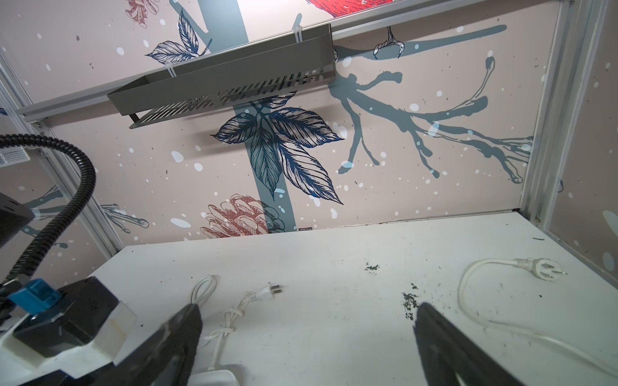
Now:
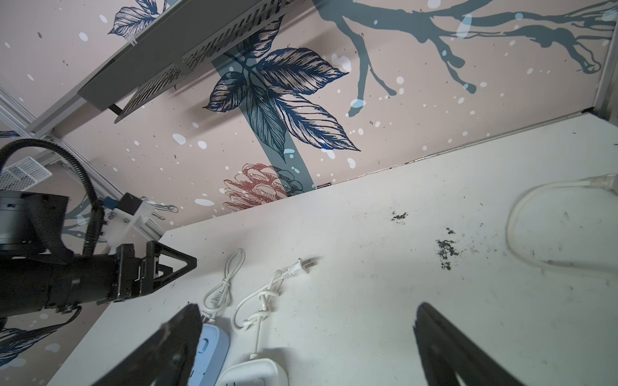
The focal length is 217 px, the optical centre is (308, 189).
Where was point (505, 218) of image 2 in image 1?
[457, 282]
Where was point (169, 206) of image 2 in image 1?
[140, 219]
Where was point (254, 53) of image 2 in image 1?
[270, 104]
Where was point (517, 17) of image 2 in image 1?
[469, 132]
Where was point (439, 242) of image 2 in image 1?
[405, 295]
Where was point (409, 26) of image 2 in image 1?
[394, 118]
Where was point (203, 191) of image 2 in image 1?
[183, 212]
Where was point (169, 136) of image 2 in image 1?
[167, 152]
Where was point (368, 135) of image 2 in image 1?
[351, 192]
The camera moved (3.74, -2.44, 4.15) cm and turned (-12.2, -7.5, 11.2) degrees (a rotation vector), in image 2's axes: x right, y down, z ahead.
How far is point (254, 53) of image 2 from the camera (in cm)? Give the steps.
In image 1: (270, 104)
Lens distortion: small, but non-square pixels can throw off triangulation
Depth ≈ 43.4 cm
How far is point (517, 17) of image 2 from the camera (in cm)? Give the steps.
In image 1: (469, 132)
Lens distortion: small, but non-square pixels can throw off triangulation
Depth ≈ 34.3 cm
